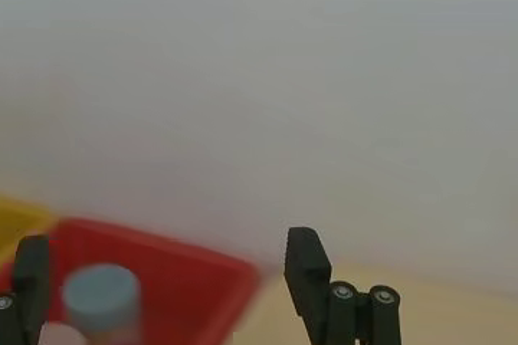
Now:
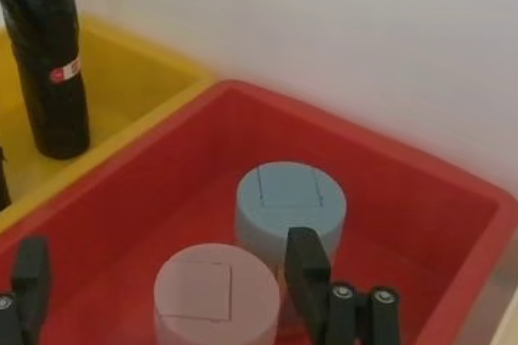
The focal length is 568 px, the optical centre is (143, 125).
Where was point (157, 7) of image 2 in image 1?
[10, 171]
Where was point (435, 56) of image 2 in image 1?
[191, 180]
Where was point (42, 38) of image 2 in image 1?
out of view
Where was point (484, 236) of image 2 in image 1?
[231, 294]
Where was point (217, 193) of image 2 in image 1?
hidden
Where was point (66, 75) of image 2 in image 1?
out of view
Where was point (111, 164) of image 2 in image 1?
out of view
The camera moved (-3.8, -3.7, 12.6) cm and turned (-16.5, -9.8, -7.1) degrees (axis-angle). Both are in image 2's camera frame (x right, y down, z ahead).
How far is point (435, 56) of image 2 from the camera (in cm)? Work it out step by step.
Same point in image 1: (191, 180)
Lens distortion: small
Corrected for the turn = (191, 180) rotated by (16.5, 9.8, 7.1) degrees = (296, 26)
Disparity in x = 296 - 435 = -139 px
Pixels from centre = 296 - 143 = 153 px
Depth = (focal length × move right - pixels from centre × move ahead) / disparity = (568 × (-3.8) - 153 × 12.6) / (-139) = (-2158.4 - 1927.8) / (-139) = -4086.2 / (-139) = 29.4 cm
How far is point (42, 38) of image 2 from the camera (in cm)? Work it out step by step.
Same point in image 1: out of view, so can't triangulate
Depth by eye ≈ 34.9 cm
